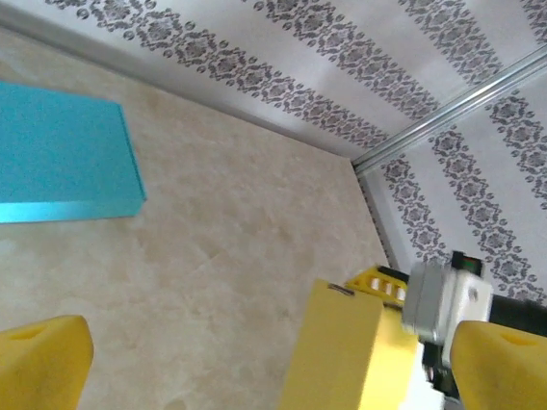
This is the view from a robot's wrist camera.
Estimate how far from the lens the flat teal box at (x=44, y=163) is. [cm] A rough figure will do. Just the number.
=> 35
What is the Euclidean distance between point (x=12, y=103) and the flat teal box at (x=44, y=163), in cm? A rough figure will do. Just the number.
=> 7
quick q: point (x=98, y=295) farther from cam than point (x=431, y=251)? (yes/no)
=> No.
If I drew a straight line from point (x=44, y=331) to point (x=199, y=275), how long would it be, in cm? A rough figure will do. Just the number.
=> 39
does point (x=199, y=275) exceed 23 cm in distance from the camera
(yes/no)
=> Yes.
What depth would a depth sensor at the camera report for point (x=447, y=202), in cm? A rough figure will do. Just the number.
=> 86
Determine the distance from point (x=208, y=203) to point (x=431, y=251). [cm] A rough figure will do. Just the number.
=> 57
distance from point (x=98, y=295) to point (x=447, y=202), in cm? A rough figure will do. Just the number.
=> 75
